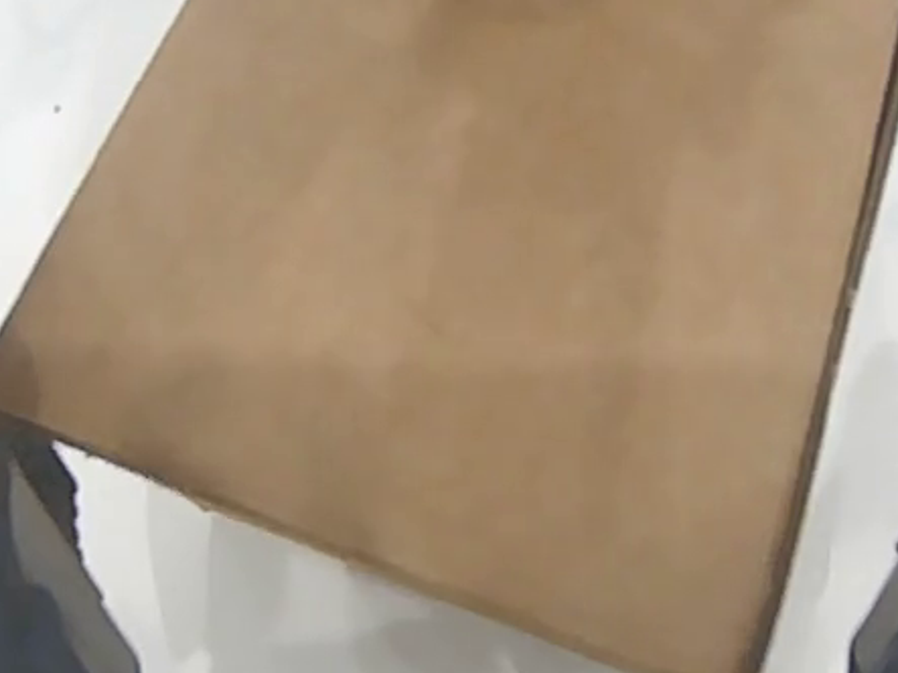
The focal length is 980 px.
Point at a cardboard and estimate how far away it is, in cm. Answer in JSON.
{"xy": [457, 256], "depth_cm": 10.3}
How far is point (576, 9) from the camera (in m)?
0.117
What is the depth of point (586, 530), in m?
0.091
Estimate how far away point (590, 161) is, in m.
0.107
